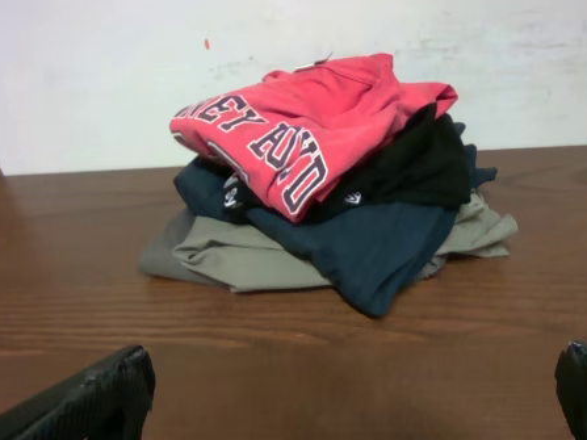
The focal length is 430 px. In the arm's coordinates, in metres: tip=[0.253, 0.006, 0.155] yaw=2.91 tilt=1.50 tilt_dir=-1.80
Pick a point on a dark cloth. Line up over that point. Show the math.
Dark cloth: pixel (369, 248)
Going straight down, the gripper lands: below the picture
Error right in the picture ≈ 0.008 m
Error up in the picture ≈ 0.205 m
Picture right, in the arm's axes = (cos(yaw), sin(yaw)) = (cos(2.91), sin(2.91)) = (-0.973, 0.230)
Picture up, in the arm's axes = (-sin(yaw), cos(yaw)) = (-0.230, -0.973)
Move = error right * picture right + error up * picture up = 0.008 * (-0.973, 0.230) + 0.205 * (-0.230, -0.973) = (-0.055, -0.198) m
Goal = tip + move = (0.253, 0.006) + (-0.055, -0.198) = (0.198, -0.192) m
Length of the move = sqrt((-0.055)^2 + (-0.198)^2) = 0.205 m
Lined up to begin with (within 0.02 m)? 0.205 >= 0.02, so no
